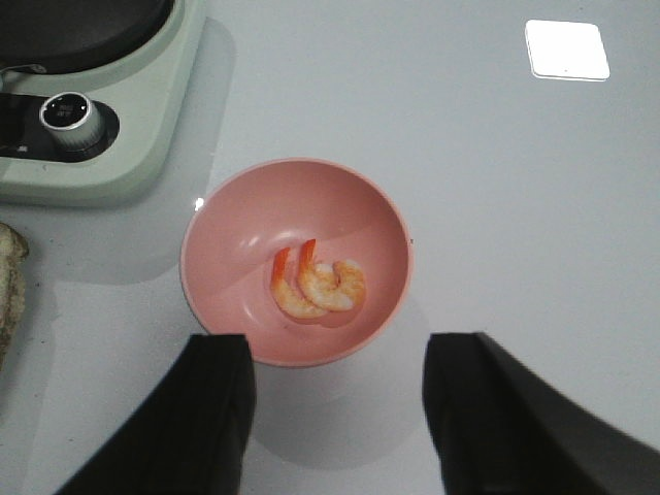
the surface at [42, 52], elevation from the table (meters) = 0.077
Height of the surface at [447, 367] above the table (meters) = 0.230
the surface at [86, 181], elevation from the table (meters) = 0.059
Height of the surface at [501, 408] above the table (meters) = 0.239
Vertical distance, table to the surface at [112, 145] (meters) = 0.060
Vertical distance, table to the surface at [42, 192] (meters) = 0.051
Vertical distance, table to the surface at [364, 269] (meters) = 0.018
